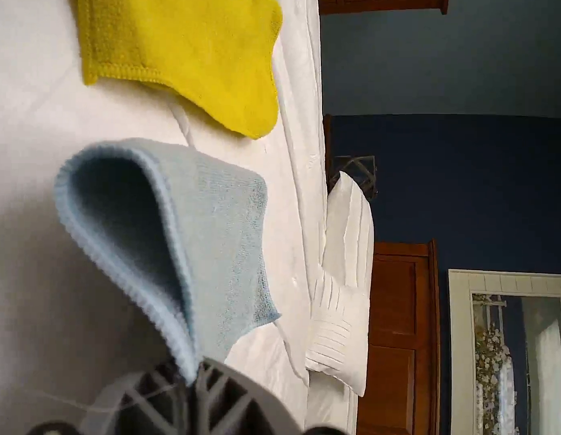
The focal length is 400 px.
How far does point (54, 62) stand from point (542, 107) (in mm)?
3218

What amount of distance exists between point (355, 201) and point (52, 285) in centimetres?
161.2

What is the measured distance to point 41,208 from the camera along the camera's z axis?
0.392ft

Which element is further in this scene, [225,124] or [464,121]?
[464,121]

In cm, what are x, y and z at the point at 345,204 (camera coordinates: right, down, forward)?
(26.6, -5.3, 166.0)

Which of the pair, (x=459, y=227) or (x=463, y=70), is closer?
(x=459, y=227)

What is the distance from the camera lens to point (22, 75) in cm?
11.8

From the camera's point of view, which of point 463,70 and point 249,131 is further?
point 463,70

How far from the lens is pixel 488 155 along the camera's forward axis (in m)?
2.61

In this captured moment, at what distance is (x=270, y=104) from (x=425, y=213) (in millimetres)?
2214

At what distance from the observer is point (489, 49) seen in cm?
238.8

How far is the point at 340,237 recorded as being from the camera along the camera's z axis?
1.58 metres

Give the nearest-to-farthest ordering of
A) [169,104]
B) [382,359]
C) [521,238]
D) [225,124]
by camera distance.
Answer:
[169,104], [225,124], [382,359], [521,238]

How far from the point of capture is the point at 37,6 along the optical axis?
0.13 m

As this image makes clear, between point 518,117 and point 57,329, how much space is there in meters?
3.21

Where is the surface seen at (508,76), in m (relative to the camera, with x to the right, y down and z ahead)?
(1.419, -0.869, 2.522)

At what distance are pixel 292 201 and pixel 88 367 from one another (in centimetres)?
51.0

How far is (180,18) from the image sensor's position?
211 mm

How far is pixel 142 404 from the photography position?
8.6 centimetres

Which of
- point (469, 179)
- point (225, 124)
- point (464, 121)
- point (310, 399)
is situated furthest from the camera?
point (464, 121)

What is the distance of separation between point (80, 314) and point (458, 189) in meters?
2.63

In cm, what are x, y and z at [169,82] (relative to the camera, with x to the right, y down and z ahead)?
(-4.7, -6.1, 17.2)

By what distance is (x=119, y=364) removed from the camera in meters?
0.15
